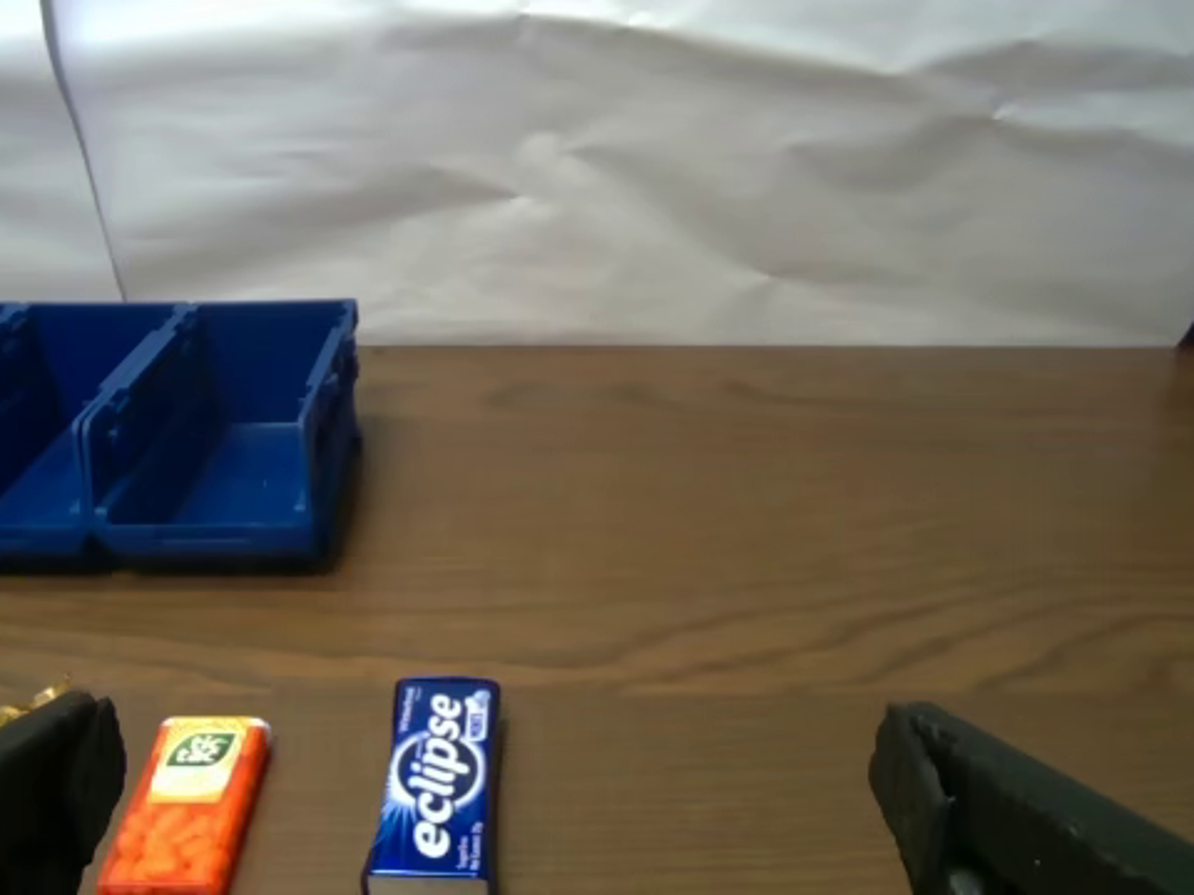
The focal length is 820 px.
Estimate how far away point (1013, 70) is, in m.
0.520
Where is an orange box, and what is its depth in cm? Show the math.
Position in the image: (180, 831)
Opposite edges: (139, 792), (245, 828)
Size in the image = √((245 - 139)² + (828 - 792)²) = 112 px
Real size ≈ 3.8 cm
Depth = focal length × real size / size in the image = 820 × 3.8 / 112 = 27.8 cm
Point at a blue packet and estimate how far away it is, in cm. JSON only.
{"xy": [429, 858], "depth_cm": 23.9}
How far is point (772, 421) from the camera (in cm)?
51.6
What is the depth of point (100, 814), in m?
0.095
